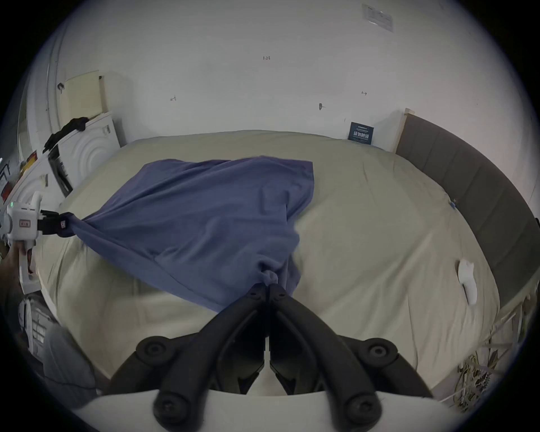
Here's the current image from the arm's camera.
**Which one is closer to the lens, the point at x=374, y=155 or the bed seen at x=366, y=233, in this image? Reply in plain English. (Use "not visible" if it's out of view.)**
Comparing the point at x=374, y=155 with the bed seen at x=366, y=233, the nearer to the camera is the bed seen at x=366, y=233.

